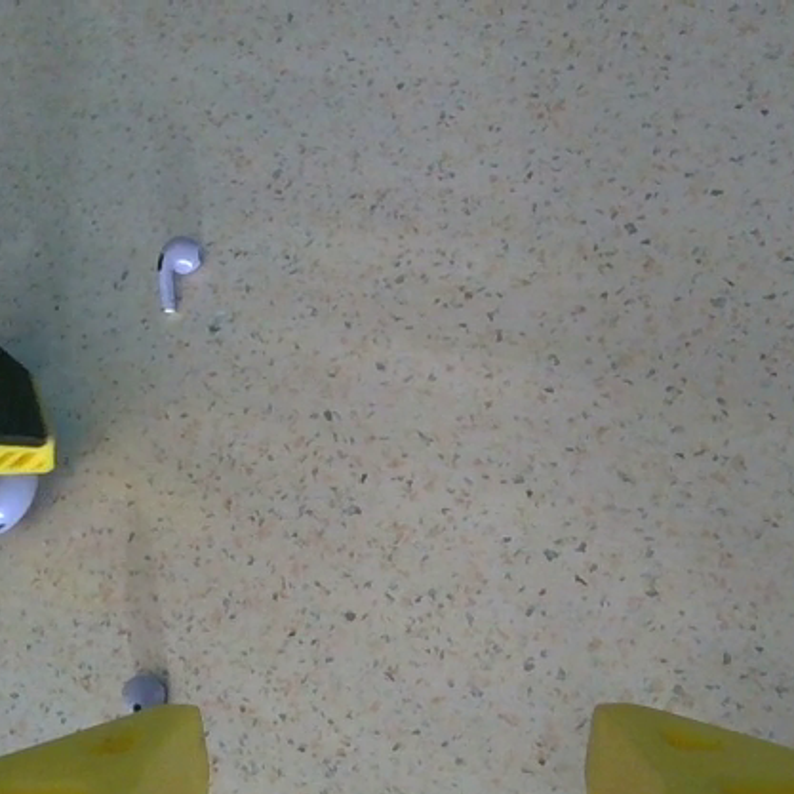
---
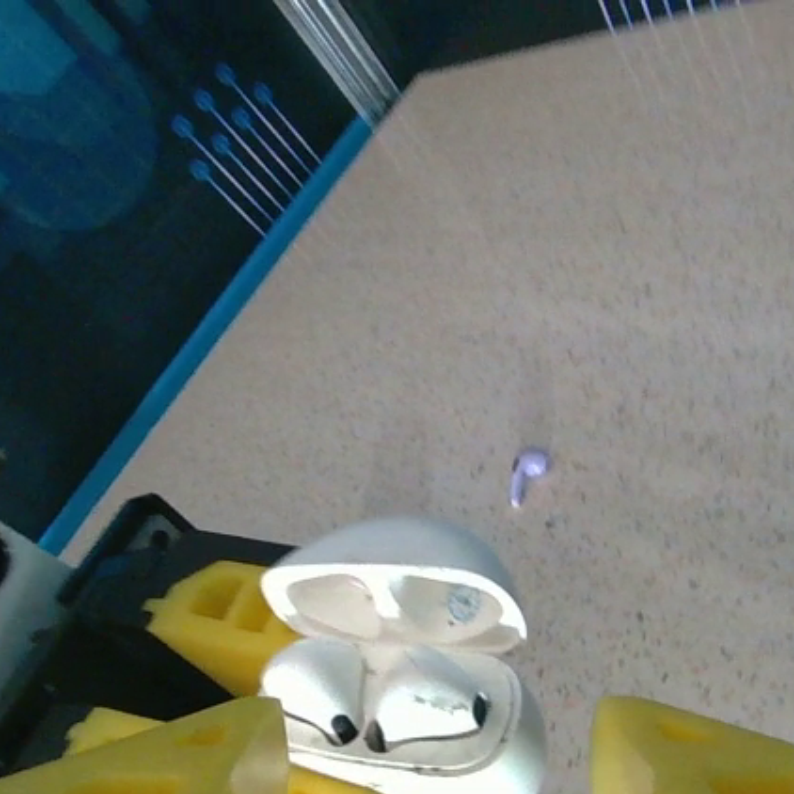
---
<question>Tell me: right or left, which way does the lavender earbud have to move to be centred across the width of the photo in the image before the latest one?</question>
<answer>Right</answer>
